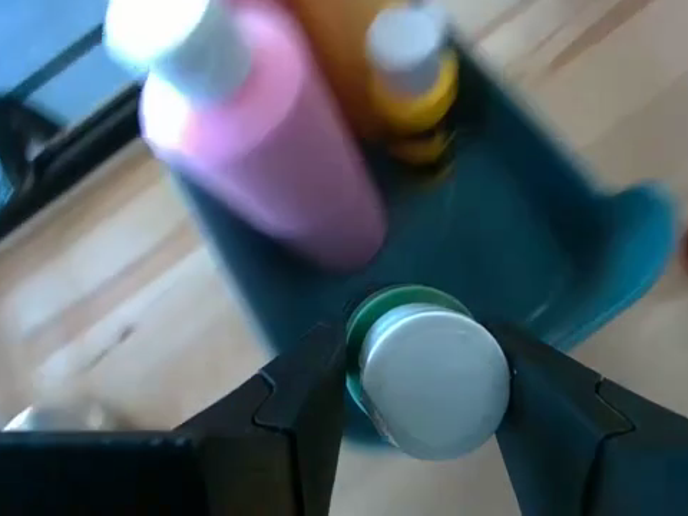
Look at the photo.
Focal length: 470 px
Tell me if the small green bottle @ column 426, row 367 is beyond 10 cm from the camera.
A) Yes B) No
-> B)
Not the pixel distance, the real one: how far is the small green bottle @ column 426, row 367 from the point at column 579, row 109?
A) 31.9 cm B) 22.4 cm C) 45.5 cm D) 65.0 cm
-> B)
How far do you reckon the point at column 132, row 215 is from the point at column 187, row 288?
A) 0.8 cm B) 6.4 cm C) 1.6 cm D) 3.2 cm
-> B)
